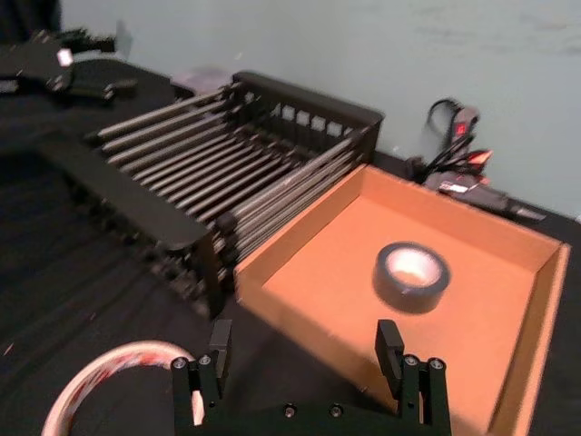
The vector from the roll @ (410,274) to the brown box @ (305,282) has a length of 93 millimetres.
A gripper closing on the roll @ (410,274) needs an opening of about 56 millimetres.
